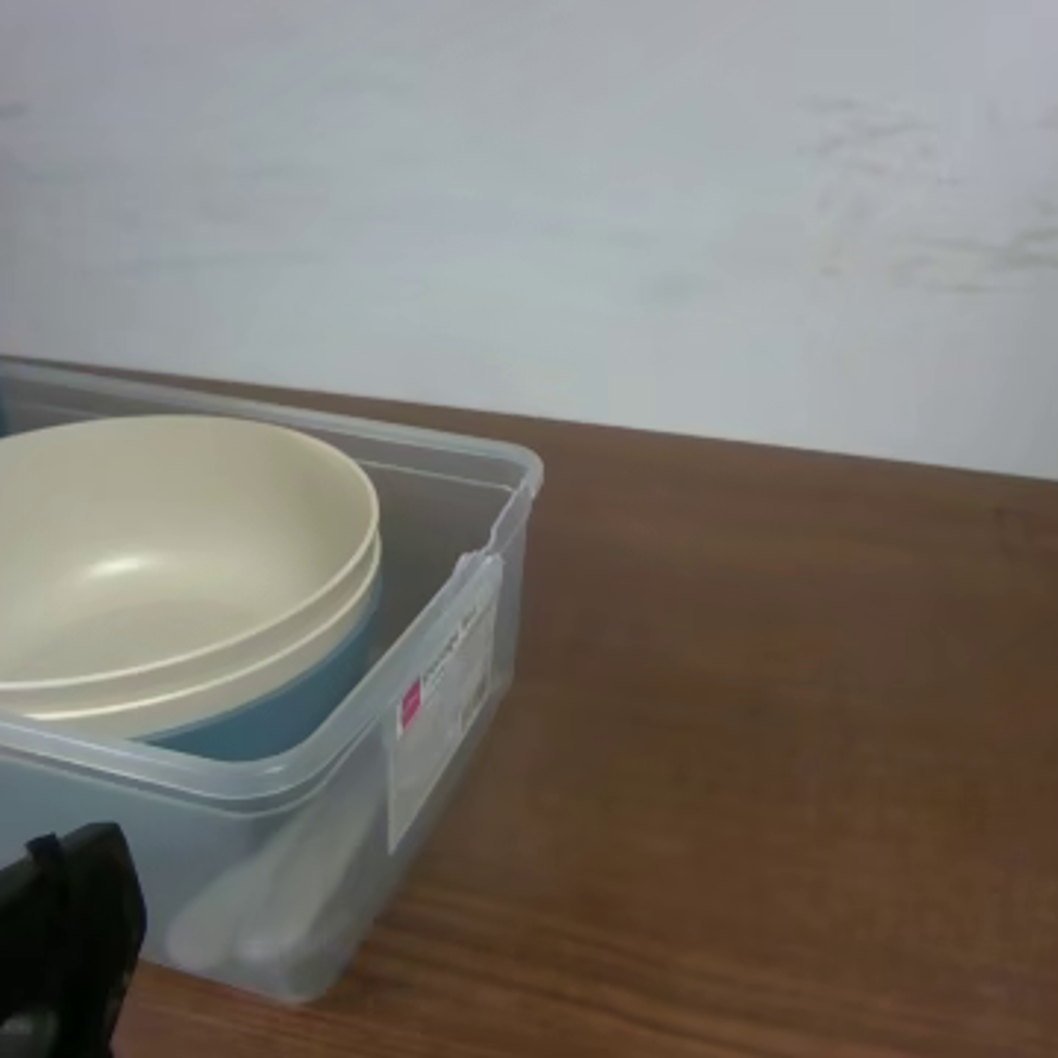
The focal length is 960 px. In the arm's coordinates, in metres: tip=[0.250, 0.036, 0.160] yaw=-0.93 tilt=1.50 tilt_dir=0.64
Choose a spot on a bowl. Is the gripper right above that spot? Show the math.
Bowl: at (83, 559)
Spot straight below the gripper: below the image
Gap right in the image ≈ -0.200 m
Gap up in the image ≈ 0.254 m
Image right, in the arm's axes = (cos(yaw), sin(yaw)) = (cos(-0.93), sin(-0.93)) = (0.598, -0.802)
Image up, in the arm's axes = (-sin(yaw), cos(yaw)) = (0.802, 0.598)
Move = gap right × image right + gap up × image up = -0.200 × (0.598, -0.802) + 0.254 × (0.802, 0.598) = (0.084, 0.312) m
Target = tip + move = (0.250, 0.036) + (0.084, 0.312) = (0.334, 0.348) m
Distance to move = √(0.084² + 0.312²) = 0.323 m
Lined up (within 0.02 m)? 0.323 ≥ 0.02, so no
